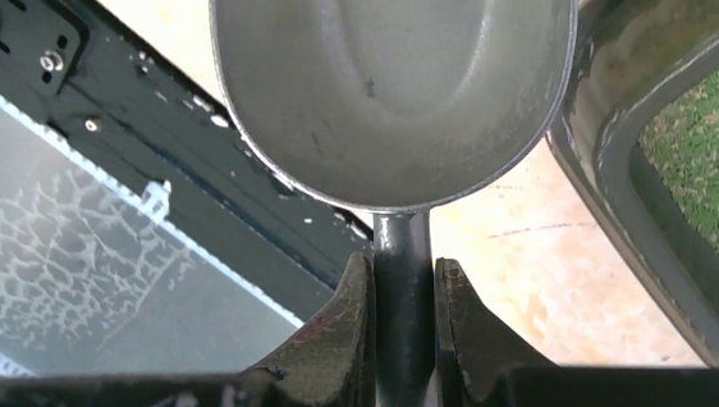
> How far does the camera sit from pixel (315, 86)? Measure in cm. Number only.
14.2
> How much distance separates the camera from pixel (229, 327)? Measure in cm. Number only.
51.9
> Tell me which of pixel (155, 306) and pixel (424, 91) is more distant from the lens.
pixel (155, 306)
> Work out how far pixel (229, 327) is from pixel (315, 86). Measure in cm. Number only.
41.6
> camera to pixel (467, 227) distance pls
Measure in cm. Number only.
38.5
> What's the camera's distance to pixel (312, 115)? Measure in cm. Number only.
13.8
